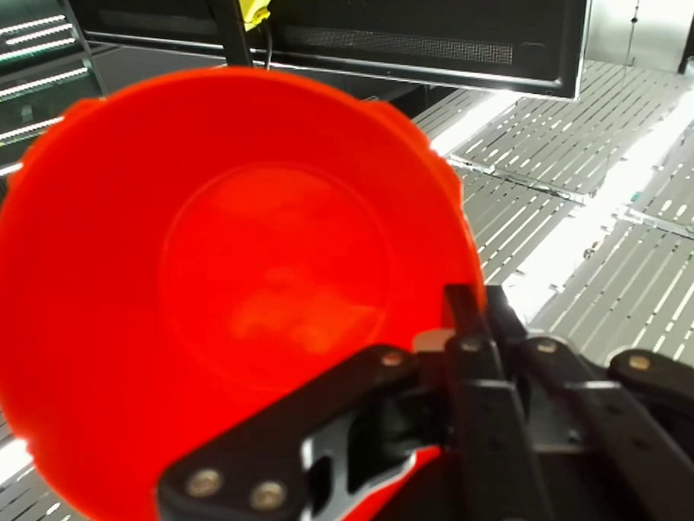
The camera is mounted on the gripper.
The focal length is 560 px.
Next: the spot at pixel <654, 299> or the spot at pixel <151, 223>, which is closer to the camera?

The spot at pixel <151, 223>

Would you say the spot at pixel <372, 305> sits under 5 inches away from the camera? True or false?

False

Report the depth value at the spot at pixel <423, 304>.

7.8 inches

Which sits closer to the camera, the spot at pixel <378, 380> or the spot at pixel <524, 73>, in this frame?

The spot at pixel <378, 380>

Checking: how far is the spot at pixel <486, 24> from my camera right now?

42.9 inches

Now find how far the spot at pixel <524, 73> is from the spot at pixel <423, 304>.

40.4 inches

